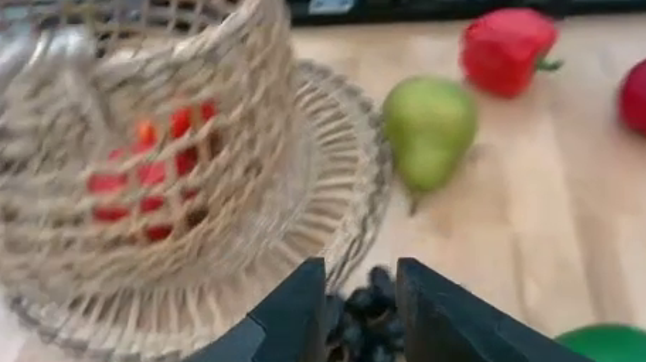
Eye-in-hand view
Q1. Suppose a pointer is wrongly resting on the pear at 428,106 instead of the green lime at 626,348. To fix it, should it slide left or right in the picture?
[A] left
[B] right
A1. B

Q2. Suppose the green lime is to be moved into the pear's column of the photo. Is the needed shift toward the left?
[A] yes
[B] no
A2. A

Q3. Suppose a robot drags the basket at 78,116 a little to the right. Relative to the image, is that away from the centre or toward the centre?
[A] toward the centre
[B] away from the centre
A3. A

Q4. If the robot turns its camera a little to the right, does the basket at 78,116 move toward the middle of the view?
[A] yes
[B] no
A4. B

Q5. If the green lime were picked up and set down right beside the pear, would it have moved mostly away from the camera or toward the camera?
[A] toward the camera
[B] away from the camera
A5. B

